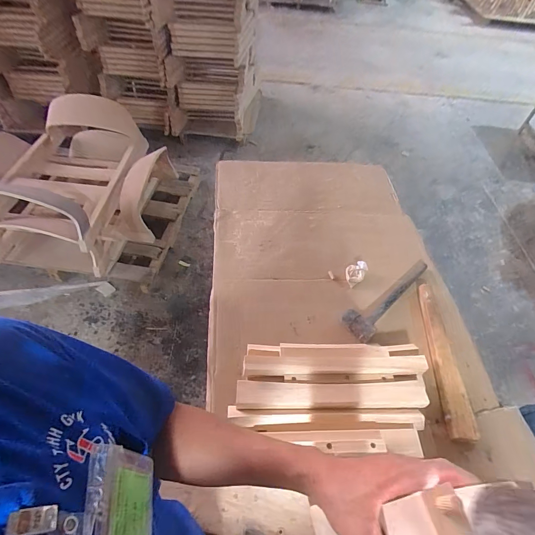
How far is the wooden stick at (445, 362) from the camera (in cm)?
75.5
